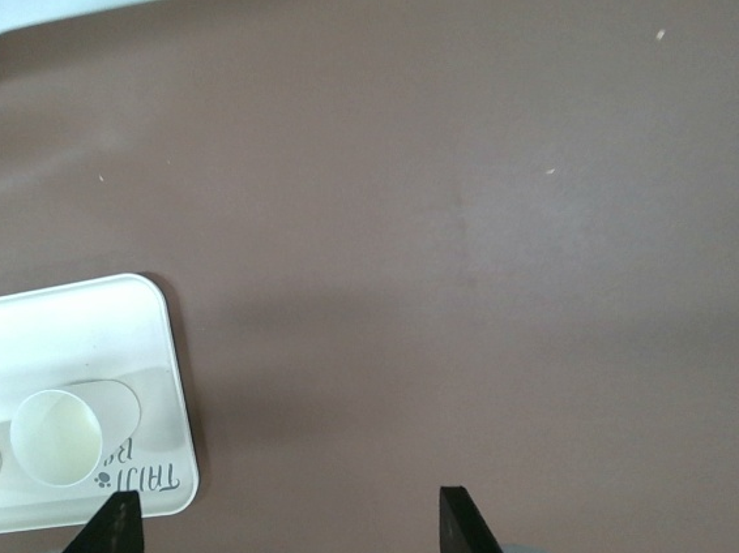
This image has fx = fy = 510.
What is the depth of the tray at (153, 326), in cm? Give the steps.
Actual span ≈ 22.0 cm
Opposite edges: (27, 293), (53, 526)
Span in pixels = √((53 − 27)² + (526 − 293)²) = 234 px
Depth = focal length × actual span / span in pixels = 510 × 22.0 / 234 = 47.9 cm
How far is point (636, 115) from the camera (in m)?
0.389
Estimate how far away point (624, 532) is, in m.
0.415
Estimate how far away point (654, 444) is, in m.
0.406
